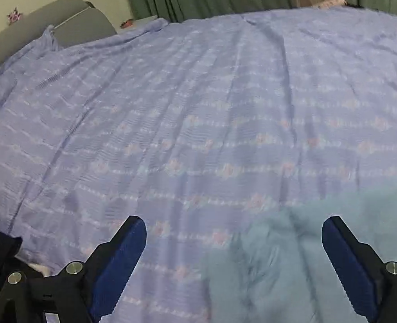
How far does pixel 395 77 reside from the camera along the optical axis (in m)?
0.383

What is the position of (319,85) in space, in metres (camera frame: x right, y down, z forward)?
(0.232, -0.148, 0.410)

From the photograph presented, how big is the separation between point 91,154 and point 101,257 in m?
0.419

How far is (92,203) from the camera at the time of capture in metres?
0.369

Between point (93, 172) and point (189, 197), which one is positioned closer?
point (189, 197)

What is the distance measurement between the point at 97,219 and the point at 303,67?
49.7 cm

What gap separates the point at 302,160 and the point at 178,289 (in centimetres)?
23.4

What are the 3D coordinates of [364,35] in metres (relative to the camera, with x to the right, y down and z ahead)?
(0.514, -0.403, 0.555)

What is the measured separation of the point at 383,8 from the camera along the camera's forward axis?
1.104 metres

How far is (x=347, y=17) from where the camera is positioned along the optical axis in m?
0.697

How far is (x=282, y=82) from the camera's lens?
0.442m

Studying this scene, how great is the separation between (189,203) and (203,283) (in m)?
0.110

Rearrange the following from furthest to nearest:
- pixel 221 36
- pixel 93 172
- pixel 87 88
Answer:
pixel 221 36
pixel 87 88
pixel 93 172

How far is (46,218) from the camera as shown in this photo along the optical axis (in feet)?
1.250

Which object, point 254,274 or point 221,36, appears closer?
point 254,274

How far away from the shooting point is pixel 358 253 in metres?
0.069

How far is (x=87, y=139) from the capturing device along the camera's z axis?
498 mm
